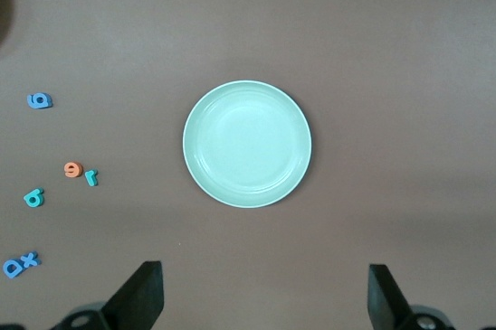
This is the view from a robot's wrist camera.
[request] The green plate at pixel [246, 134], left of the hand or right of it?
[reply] The answer is left.
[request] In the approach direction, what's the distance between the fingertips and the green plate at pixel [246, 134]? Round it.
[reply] Something like 40 cm.
